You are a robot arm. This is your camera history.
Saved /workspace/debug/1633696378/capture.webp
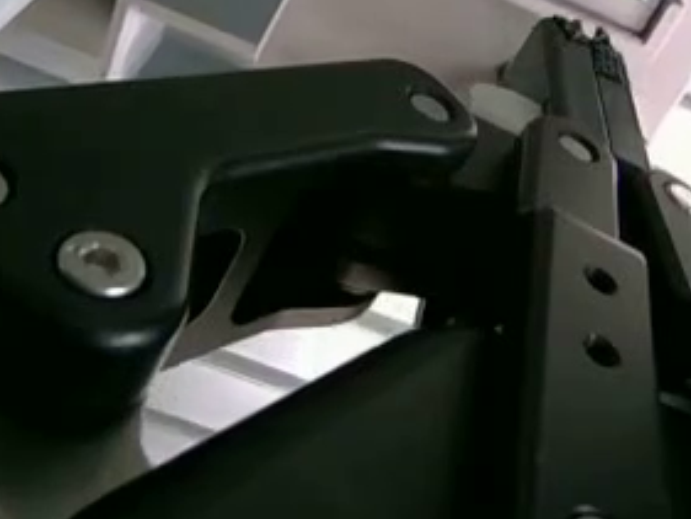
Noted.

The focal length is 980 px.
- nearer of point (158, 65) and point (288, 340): point (158, 65)
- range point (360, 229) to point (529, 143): 2.4 cm
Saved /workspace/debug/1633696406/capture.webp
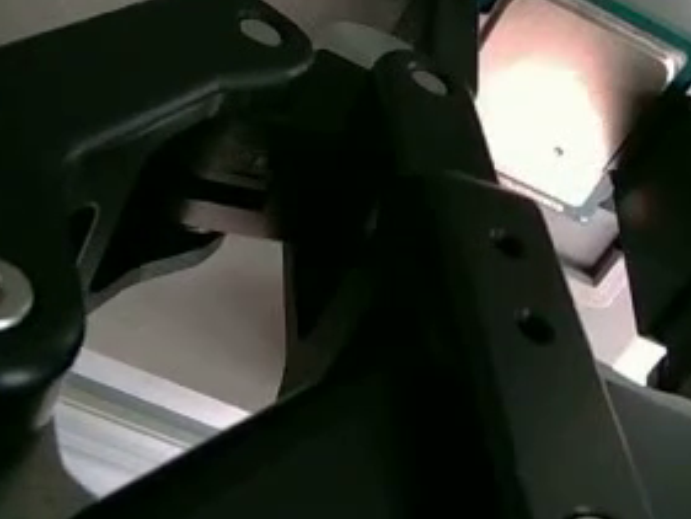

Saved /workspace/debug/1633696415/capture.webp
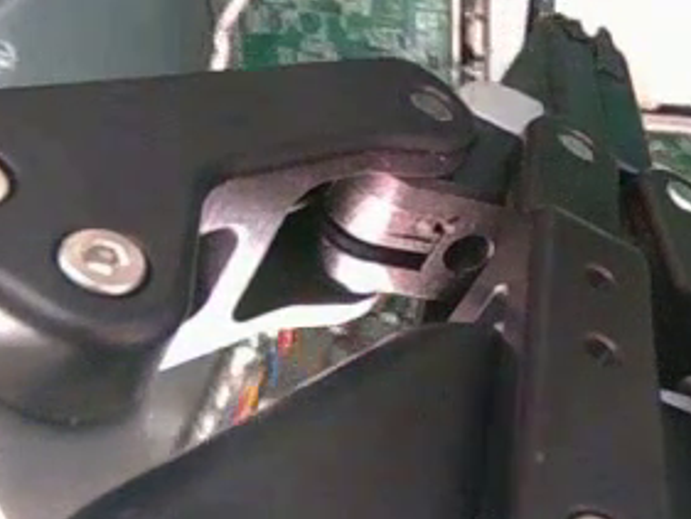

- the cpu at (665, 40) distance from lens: 18.6 cm
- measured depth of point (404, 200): 11.0 cm
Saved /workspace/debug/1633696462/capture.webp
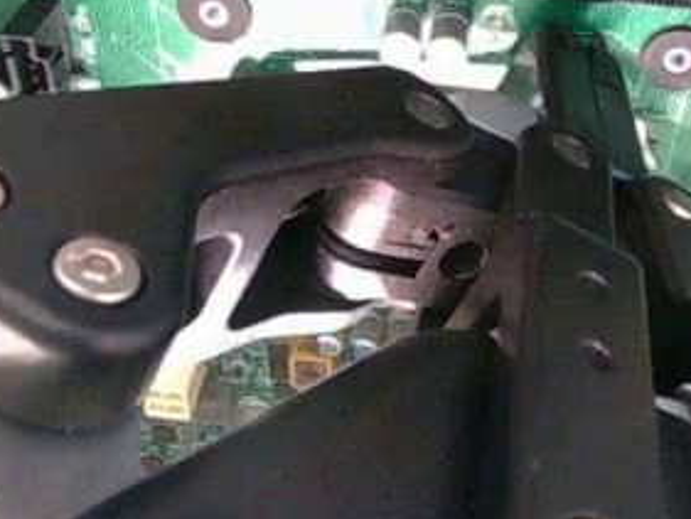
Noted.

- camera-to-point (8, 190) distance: 7.9 cm
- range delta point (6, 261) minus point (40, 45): -8.6 cm
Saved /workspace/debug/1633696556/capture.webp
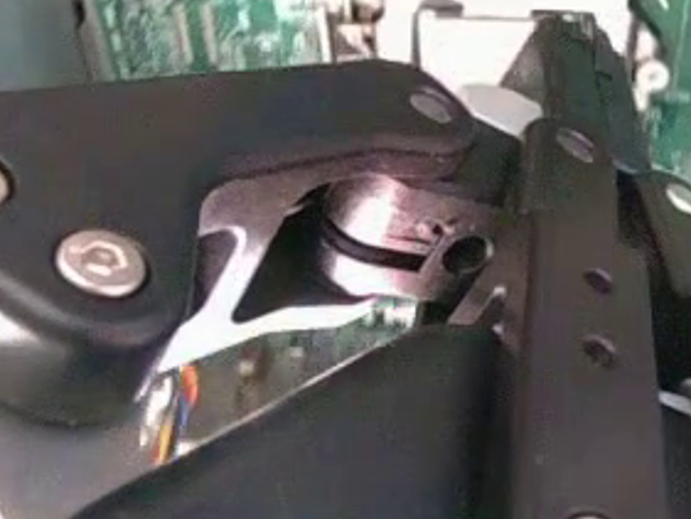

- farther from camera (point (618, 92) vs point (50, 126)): point (618, 92)
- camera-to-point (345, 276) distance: 11.5 cm
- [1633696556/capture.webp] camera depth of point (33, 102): 8.8 cm
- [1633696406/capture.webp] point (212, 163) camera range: 10.9 cm
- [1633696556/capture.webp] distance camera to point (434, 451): 7.8 cm
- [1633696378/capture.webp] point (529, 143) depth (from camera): 11.7 cm
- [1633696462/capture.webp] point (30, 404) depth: 7.5 cm
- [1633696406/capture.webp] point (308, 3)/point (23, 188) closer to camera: point (23, 188)
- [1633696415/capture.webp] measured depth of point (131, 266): 7.6 cm
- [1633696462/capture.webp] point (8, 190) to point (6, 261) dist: 0.8 cm
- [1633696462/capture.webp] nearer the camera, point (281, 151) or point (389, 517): point (389, 517)
